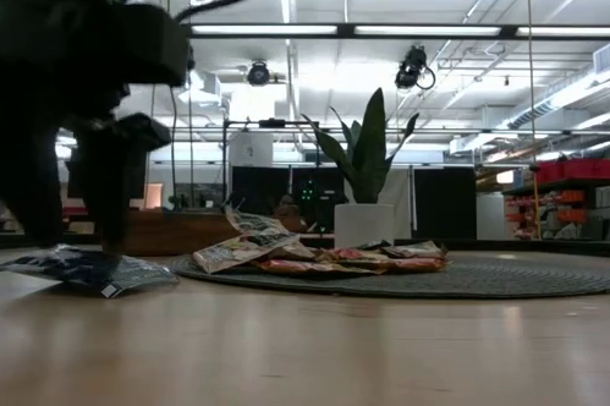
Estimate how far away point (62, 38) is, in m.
0.215
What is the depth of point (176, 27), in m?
0.237
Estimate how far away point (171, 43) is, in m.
0.232
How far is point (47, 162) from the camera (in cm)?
20.1
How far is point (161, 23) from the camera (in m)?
0.221
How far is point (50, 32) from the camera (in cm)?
21.6
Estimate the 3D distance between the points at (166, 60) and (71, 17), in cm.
5.7
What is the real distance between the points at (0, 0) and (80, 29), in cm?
5.5
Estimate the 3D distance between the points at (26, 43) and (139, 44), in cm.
5.1
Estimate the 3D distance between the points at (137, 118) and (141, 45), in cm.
9.3
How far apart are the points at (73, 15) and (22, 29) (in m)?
0.029
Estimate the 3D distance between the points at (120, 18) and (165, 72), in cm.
3.8
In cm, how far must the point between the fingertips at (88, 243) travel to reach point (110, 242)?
2.5
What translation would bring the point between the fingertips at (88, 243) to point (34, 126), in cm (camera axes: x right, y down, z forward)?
-0.7, -6.2, -3.7
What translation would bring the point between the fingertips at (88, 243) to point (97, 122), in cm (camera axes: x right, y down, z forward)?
-1.6, -7.6, 4.1
